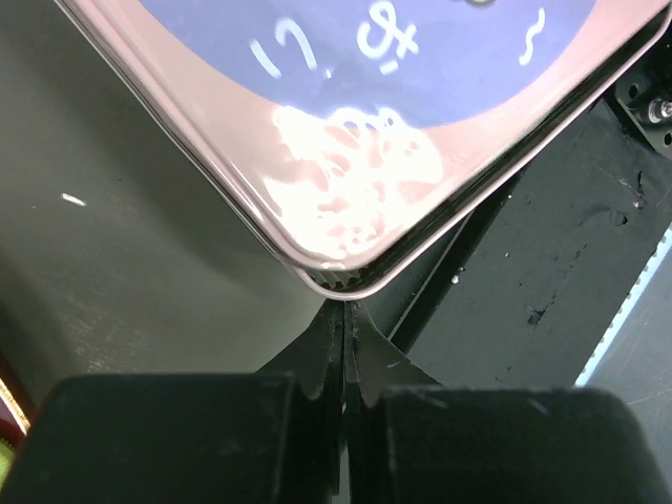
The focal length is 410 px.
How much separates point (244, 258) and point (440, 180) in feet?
0.30

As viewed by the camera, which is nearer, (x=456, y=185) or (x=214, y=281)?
(x=456, y=185)

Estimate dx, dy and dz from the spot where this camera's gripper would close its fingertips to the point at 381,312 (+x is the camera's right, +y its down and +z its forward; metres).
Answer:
(0.019, 0.011, 0.057)

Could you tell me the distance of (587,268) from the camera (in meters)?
0.24

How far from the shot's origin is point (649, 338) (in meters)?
0.27

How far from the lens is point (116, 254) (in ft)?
0.50

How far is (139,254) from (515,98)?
14.1 centimetres

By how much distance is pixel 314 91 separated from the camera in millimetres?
101

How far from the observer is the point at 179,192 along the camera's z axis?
15.8 centimetres

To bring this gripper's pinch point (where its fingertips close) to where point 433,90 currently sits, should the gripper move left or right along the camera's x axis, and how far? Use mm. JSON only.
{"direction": "right", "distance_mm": 24}

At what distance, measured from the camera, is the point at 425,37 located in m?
0.11

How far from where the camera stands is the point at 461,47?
111 mm

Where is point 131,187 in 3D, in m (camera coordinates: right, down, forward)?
(-0.078, -0.024, 0.152)

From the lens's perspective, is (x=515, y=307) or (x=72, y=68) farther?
(x=515, y=307)

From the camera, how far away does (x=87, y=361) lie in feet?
0.51

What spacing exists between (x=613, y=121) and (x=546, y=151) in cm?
4.9

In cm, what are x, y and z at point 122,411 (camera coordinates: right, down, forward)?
(-1.8, 1.3, 3.3)

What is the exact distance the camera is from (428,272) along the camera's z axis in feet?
0.70

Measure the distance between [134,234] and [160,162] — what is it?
29 mm

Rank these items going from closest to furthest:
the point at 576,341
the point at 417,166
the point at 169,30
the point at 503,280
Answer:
1. the point at 169,30
2. the point at 417,166
3. the point at 503,280
4. the point at 576,341

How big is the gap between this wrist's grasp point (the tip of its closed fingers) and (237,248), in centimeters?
5.2

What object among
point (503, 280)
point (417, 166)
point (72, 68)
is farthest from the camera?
point (503, 280)

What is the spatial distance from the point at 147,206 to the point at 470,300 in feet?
0.53

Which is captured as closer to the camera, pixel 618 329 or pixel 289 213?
pixel 289 213

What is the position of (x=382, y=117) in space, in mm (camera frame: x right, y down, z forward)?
(11, -35, 107)

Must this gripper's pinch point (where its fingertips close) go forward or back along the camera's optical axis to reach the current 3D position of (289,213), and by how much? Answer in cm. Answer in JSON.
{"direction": "back", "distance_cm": 4.5}

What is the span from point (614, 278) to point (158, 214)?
0.26 m
